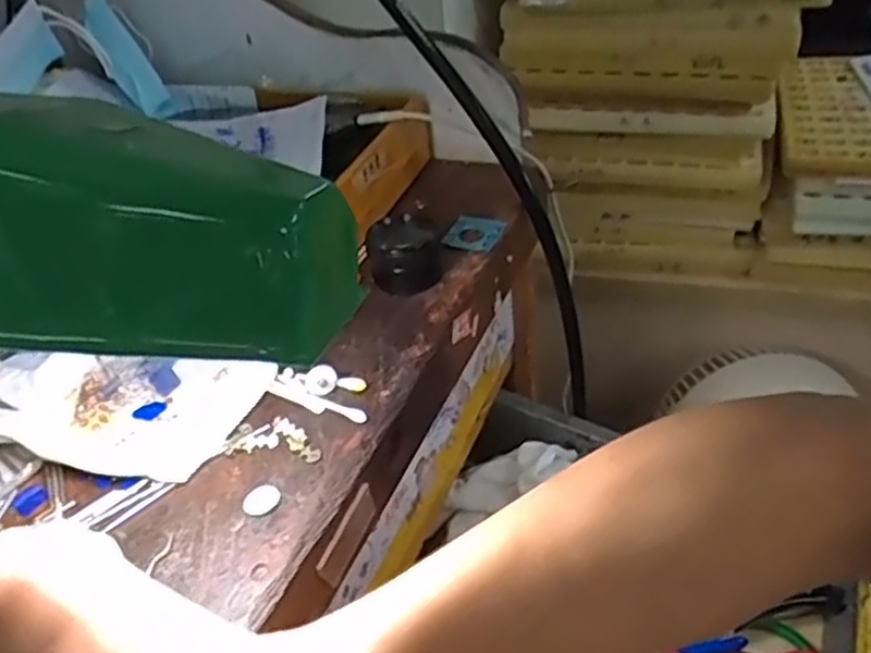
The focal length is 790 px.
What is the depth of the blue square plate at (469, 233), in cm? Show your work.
Opposite edges: (449, 229), (501, 238)
Real span ~ 3.2 cm
Span in pixels = sqrt((501 - 449)**2 + (238 - 229)**2) = 53 px
Distance = focal length * real span / span in pixels = 790 * 3.2 / 53 = 47.7 cm
